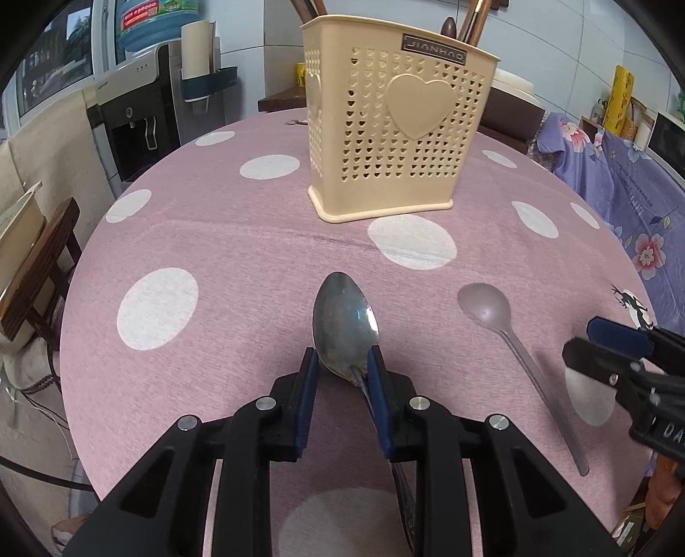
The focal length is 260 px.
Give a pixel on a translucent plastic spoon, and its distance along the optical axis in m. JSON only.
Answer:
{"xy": [510, 343], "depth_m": 0.138}

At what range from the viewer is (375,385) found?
3.53 inches

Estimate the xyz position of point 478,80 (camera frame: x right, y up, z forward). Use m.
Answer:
(0.100, 0.152, 0.128)

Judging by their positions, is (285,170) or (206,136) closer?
(285,170)

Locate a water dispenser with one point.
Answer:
[141, 107]

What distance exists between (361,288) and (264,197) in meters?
0.133

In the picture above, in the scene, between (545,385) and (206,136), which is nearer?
(545,385)

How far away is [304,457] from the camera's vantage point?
9.8 cm

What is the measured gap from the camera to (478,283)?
6.62 inches

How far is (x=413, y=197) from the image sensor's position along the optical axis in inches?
8.25

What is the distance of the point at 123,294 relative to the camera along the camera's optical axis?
14.6cm

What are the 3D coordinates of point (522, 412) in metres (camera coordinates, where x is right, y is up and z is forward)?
(0.101, -0.070, 0.110)

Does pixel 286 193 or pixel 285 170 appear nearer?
pixel 286 193

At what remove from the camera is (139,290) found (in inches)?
5.91

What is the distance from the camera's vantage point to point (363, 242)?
18.9 centimetres

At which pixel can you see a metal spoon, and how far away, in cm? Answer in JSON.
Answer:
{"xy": [345, 326], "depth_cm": 12.6}

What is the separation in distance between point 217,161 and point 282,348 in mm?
279

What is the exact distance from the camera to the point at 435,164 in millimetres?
187

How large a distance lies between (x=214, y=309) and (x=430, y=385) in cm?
13.0

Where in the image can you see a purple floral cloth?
(634, 184)

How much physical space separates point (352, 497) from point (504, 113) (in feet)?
2.572

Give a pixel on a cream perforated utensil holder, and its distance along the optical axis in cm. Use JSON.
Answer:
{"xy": [394, 124], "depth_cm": 15.0}
